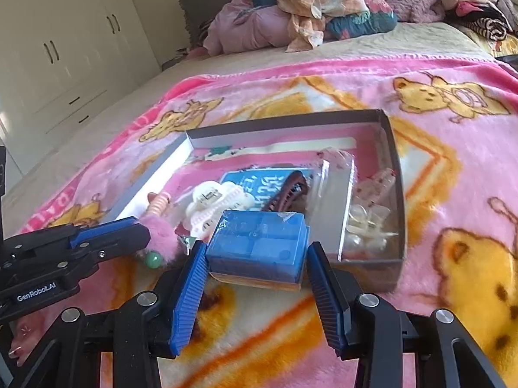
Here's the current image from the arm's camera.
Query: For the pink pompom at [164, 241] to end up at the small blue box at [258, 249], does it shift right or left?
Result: Right
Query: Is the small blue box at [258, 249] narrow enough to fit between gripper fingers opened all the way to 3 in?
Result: Yes
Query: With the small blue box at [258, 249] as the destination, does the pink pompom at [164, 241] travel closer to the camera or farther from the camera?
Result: Closer
